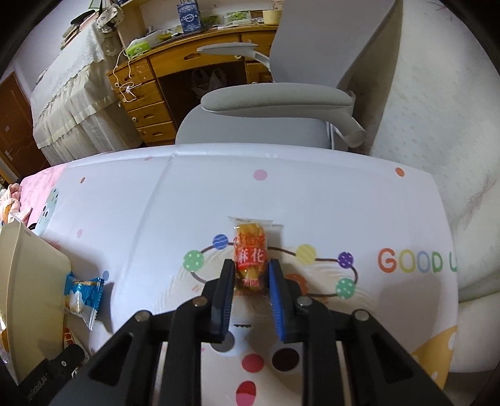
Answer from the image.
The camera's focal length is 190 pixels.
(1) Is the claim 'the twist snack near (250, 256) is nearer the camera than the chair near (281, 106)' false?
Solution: No.
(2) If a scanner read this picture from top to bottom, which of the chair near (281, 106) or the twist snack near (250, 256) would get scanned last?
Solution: The twist snack.
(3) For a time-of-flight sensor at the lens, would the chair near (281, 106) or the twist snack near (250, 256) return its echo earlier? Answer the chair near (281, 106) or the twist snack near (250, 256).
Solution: The twist snack.
